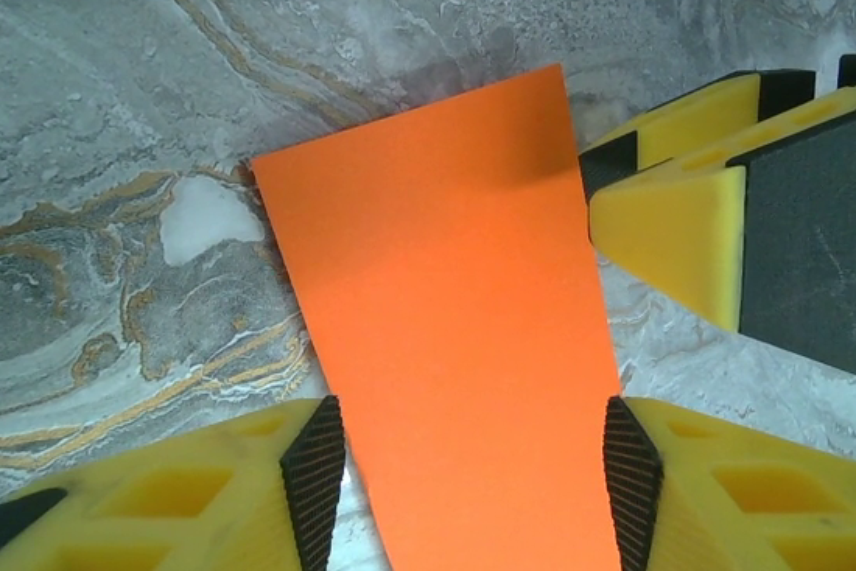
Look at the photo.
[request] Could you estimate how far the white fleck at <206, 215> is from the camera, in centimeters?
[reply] Close to 13.1 centimeters.
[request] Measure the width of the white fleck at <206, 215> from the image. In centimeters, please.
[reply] I'd put it at 1.7 centimeters.
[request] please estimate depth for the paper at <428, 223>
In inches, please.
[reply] Close to 6.2 inches.
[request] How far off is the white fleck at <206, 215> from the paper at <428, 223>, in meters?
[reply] Around 0.053 meters.
